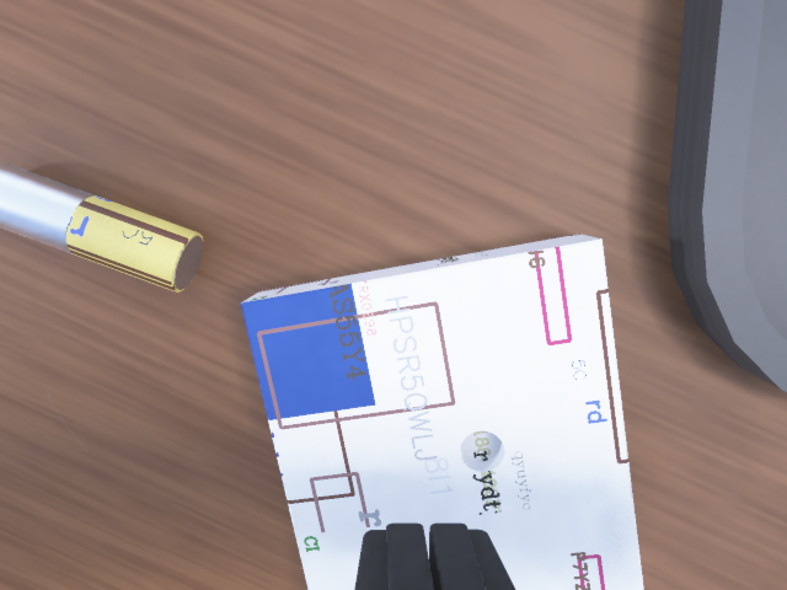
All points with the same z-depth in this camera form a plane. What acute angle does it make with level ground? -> 11°
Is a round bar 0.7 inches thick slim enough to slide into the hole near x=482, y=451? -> no
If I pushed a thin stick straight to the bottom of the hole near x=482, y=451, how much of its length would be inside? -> 0.2 inches
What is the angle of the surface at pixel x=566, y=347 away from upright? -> 90°
